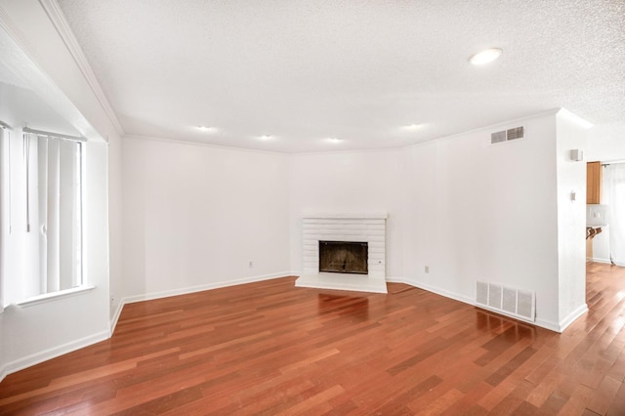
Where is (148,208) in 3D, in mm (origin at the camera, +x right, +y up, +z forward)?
(-2530, -8, 3902)

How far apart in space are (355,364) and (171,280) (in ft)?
10.5

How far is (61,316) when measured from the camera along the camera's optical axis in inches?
95.3

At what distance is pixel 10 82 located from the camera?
1.73m

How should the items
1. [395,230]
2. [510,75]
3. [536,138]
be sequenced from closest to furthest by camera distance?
[510,75] < [536,138] < [395,230]

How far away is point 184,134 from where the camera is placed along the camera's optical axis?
374cm

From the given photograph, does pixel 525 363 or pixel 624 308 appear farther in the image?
pixel 624 308

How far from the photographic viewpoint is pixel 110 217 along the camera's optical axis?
3.02m

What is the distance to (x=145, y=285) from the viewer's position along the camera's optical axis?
12.6ft

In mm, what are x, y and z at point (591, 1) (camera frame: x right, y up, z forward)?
(1424, 1055, 1289)

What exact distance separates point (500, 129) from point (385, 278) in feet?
9.73

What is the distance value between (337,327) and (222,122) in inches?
114

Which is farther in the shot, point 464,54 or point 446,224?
point 446,224

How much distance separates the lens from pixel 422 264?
440cm

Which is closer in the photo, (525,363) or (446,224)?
(525,363)

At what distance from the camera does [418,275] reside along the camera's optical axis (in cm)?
445

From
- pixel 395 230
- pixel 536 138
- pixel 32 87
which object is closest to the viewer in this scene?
pixel 32 87

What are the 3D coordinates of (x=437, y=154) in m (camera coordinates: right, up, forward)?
(2.04, 0.87, 4.11)

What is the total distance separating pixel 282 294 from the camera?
4043mm

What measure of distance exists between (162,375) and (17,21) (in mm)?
2443

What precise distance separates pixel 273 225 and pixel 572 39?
4.39 m

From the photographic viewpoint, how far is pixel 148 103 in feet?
8.59

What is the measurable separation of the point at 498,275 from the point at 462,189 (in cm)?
127
